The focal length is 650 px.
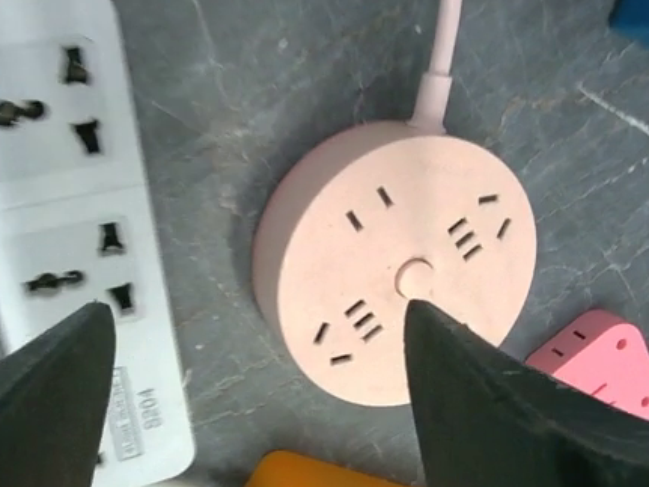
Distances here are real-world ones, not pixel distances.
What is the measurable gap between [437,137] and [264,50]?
0.208 ft

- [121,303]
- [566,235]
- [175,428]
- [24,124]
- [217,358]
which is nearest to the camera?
[24,124]

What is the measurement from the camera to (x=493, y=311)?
24.8cm

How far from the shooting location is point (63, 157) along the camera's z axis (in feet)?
0.562

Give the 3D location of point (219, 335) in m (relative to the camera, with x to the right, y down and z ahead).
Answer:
(-0.040, 0.034, 0.241)

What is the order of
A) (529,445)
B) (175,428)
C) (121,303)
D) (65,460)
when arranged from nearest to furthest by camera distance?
(529,445) < (65,460) < (121,303) < (175,428)

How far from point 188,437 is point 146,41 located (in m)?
0.129

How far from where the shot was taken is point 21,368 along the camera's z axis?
0.325 ft

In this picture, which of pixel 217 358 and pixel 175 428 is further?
pixel 217 358

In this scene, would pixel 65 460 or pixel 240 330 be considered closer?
pixel 65 460

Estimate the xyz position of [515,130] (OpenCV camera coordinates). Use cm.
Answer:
(7.4, -4.4, 26.1)

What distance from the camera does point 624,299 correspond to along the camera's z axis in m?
0.314

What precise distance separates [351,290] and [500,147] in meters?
0.089

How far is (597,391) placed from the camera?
30.3cm

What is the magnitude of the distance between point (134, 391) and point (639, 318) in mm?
241

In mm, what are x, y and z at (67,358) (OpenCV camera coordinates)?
(-45, 20, 111)

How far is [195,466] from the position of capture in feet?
0.837

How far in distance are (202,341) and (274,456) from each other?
0.202 ft

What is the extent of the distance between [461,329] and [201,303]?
12.9cm

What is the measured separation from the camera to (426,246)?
0.746 ft

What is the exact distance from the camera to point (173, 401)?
208mm

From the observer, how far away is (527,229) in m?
0.241

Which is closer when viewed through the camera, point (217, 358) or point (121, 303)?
point (121, 303)
